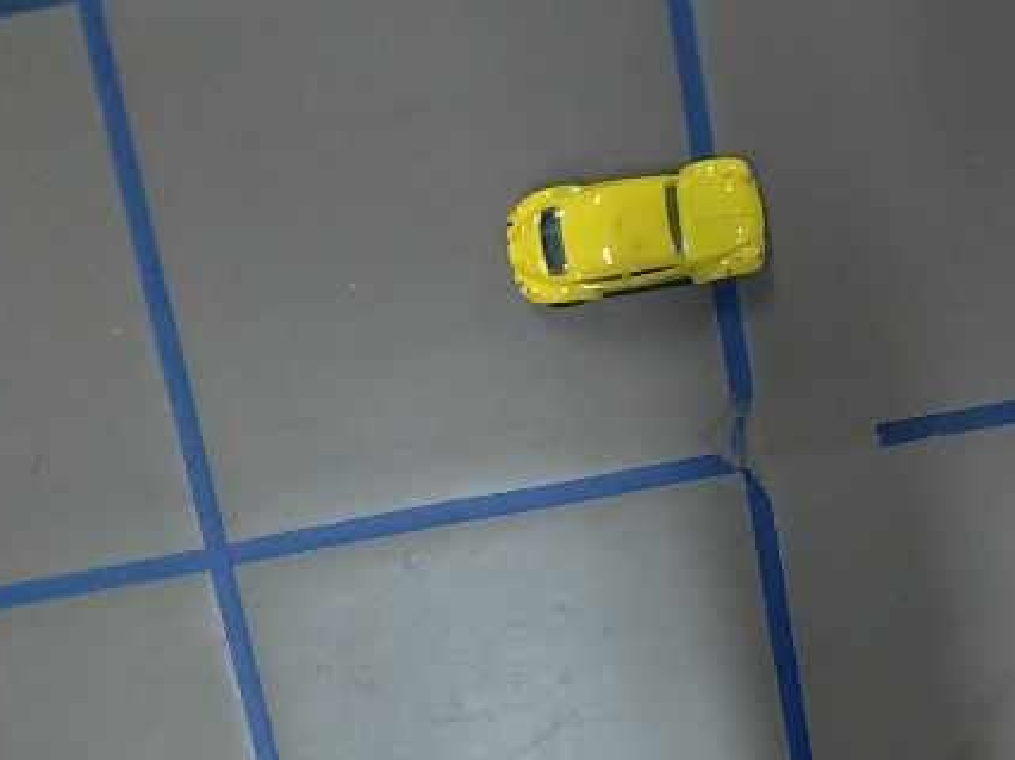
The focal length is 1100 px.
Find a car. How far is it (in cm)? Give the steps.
Position in the image: (625, 234)
Edge pixels: (511, 255), (764, 210)
Span in the image = sqrt((764 - 511)^2 + (255 - 210)^2) = 257 px
Real span ≈ 10.6 cm
Distance = focal length * real span / span in the image = 1100 * 10.6 / 257 = 45.4 cm
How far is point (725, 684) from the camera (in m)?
0.505
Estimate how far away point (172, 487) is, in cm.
48.7
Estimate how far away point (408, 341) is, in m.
0.480
